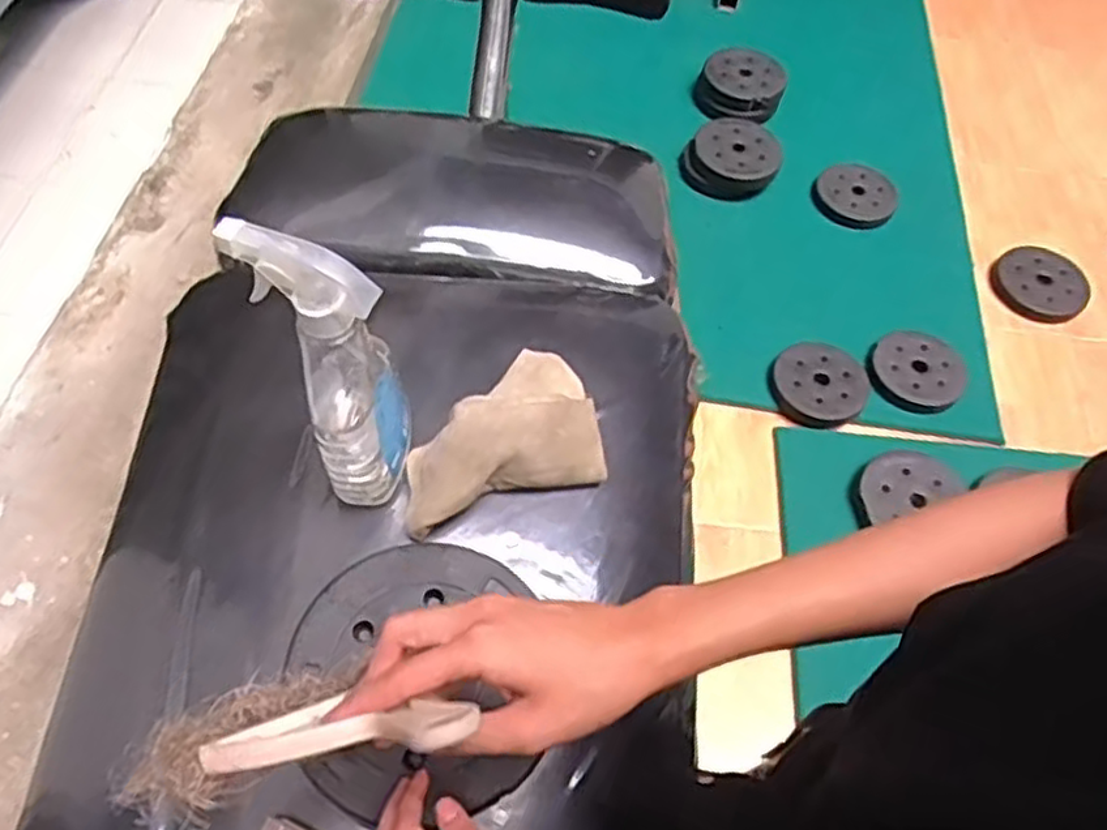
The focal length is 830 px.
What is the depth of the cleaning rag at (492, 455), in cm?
62.3
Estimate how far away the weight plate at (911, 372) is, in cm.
157.1
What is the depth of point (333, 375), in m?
0.492
